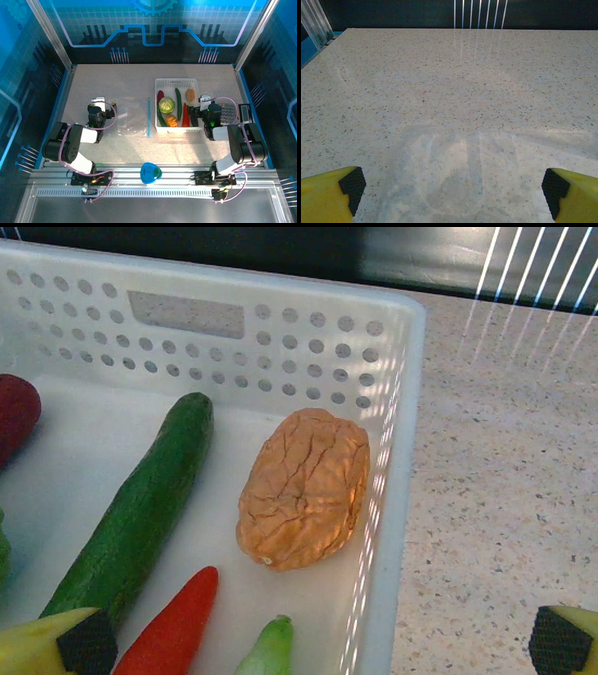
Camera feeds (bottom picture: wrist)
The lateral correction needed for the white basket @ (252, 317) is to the left.
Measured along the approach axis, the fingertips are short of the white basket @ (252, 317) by 172 millimetres.
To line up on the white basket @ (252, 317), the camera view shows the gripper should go up.
